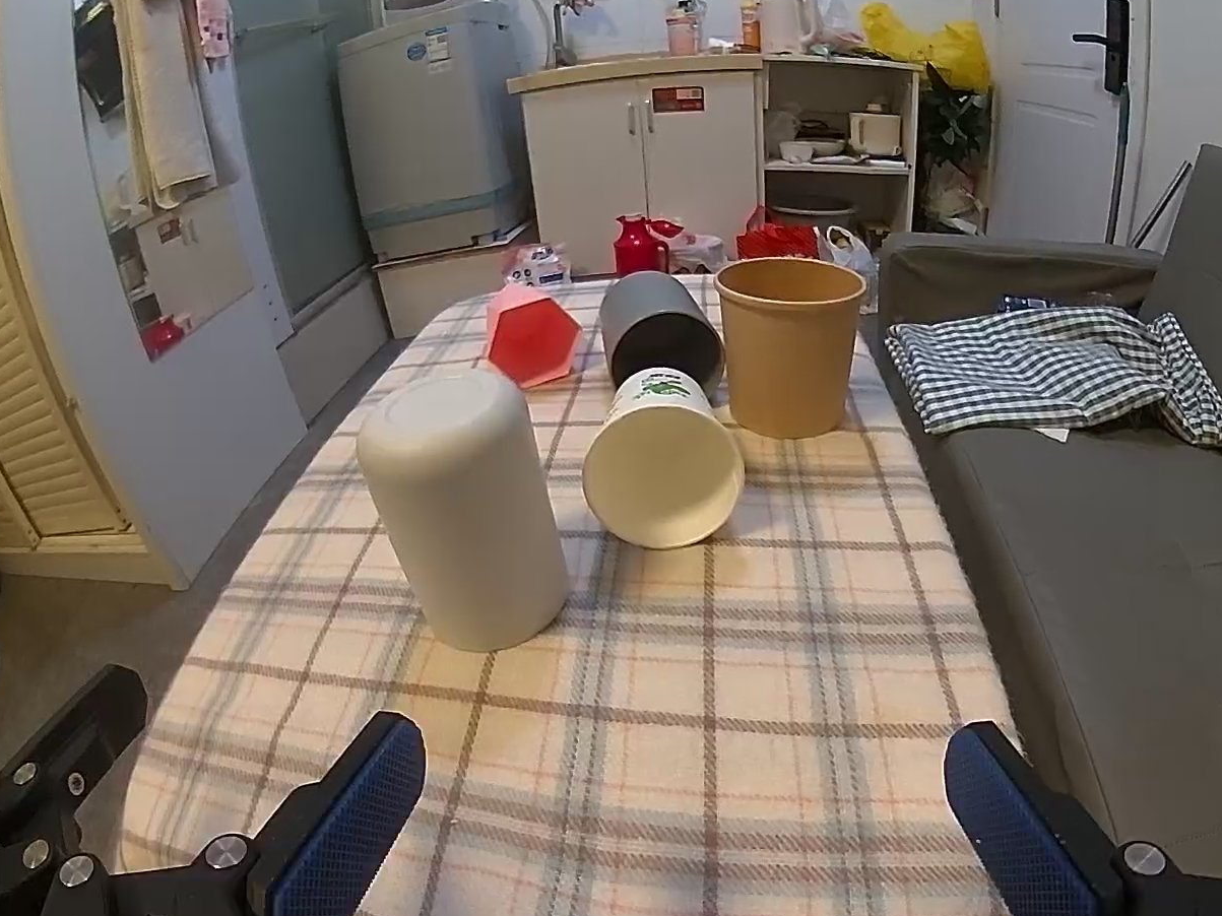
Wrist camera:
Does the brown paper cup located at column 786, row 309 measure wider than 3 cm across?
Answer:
yes
